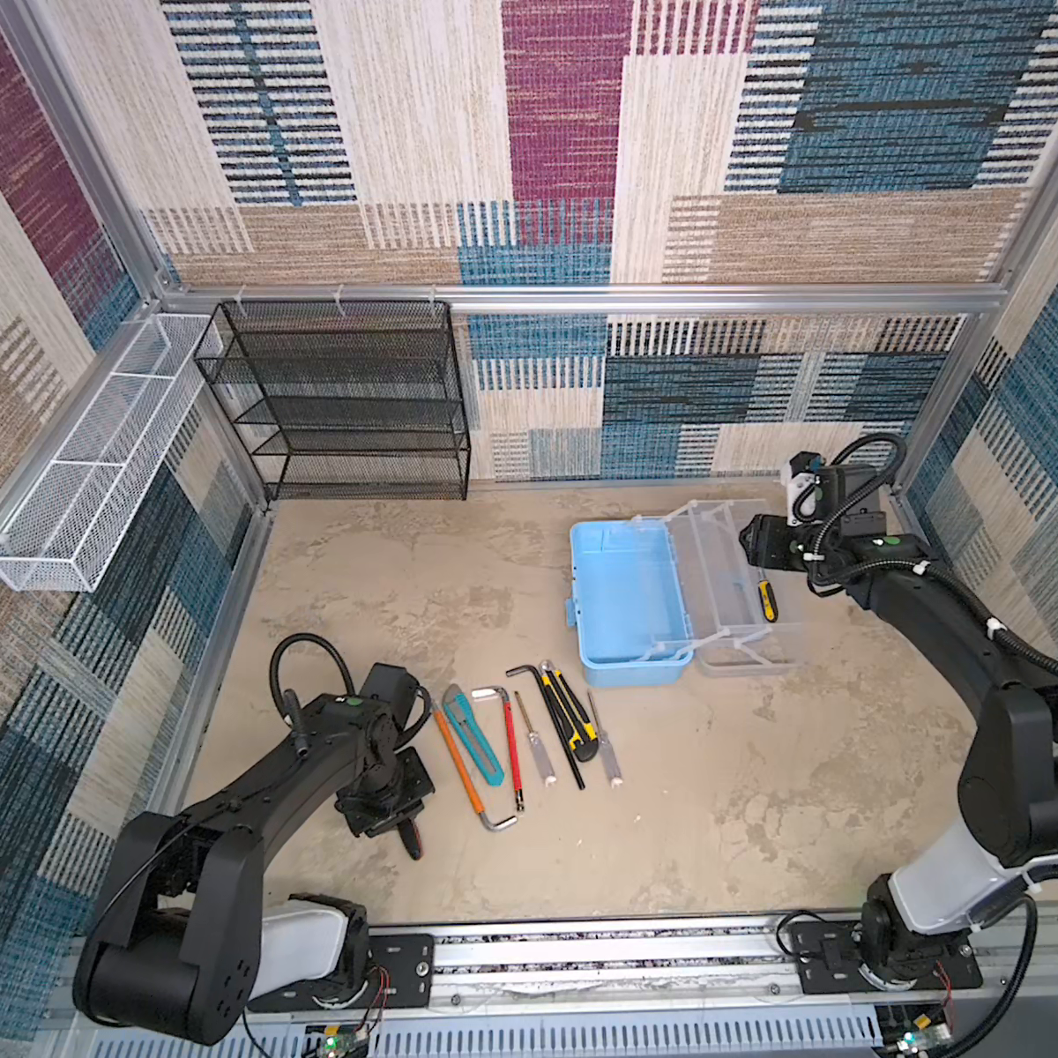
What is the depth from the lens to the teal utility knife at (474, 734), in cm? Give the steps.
Real size: about 15.3 cm
Edges: (444, 689), (503, 778)
Apparent size = sqrt((503 - 444)^2 + (778 - 689)^2) = 107 px
Focal length: about 670 px
Depth = focal length * real size / apparent size = 670 * 15.3 / 107 = 95.8 cm
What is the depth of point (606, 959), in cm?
77.0
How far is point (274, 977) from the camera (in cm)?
53.8
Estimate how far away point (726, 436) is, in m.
1.210
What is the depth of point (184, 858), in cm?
46.2
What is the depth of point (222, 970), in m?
0.418
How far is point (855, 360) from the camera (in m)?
1.087
